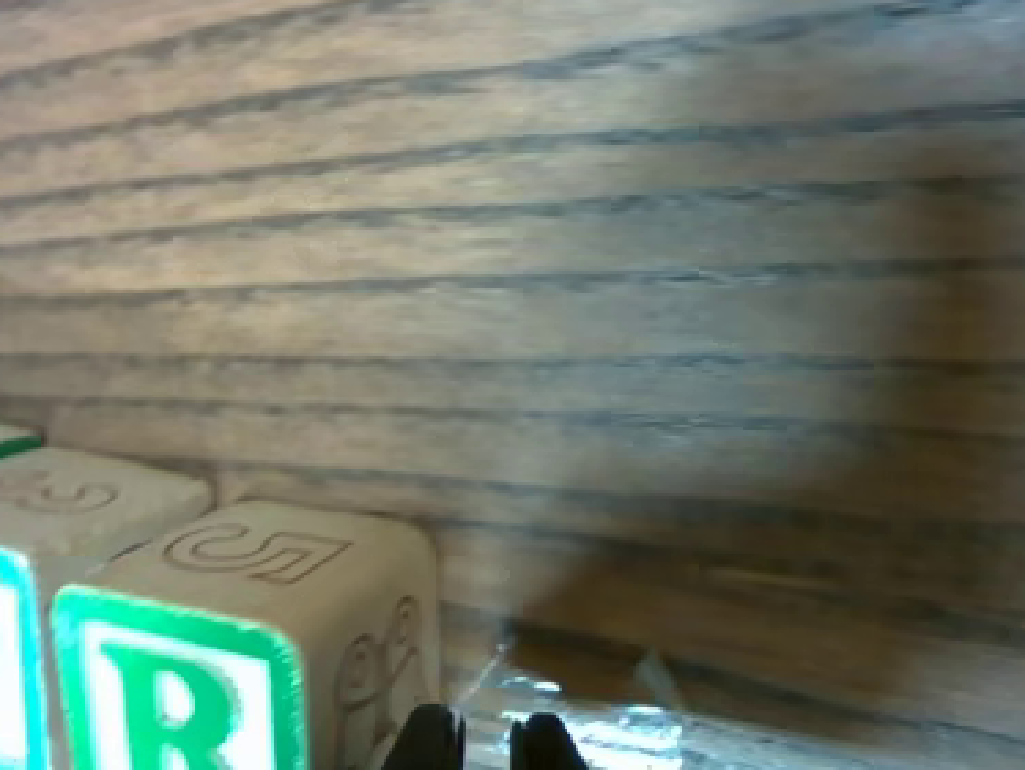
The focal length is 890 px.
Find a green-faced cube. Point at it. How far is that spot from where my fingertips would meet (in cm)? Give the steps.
Where the fingertips would meet: pixel (513, 758), depth ≈ 9.5 cm
Green-faced cube: pixel (245, 639), depth ≈ 8.3 cm
Forward = object depth - fingertip depth = 8.3 - 9.5 = -1.2 cm
Right of the fingertips ≈ -2.5 cm
Down from the fingertips ≈ -1.5 cm
Straight-line distance = √(forward² + right² + down²) = √((-1.2)² + (-2.5)² + (-1.5)²) = 3.2 cm
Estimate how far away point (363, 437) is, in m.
0.109
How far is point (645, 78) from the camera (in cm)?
8.8
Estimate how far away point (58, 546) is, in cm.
9.5
